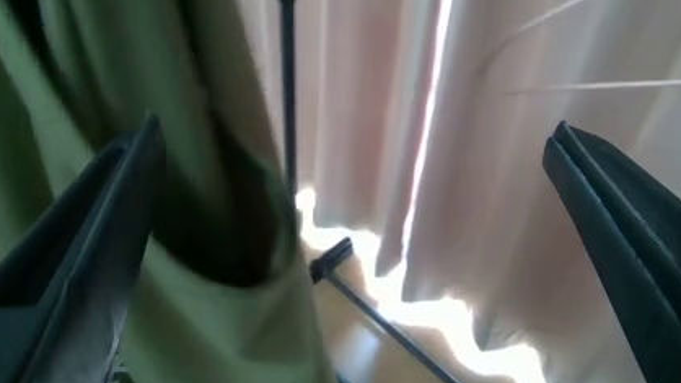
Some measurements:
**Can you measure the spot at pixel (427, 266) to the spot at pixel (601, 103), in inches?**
~21.1 inches.

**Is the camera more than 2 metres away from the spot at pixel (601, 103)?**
No.

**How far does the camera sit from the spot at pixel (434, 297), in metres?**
~1.146 metres.

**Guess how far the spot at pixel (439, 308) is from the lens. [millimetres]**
~1158 millimetres.

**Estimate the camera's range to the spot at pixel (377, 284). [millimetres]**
~1193 millimetres.

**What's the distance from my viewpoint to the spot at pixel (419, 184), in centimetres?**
~93.4 centimetres.

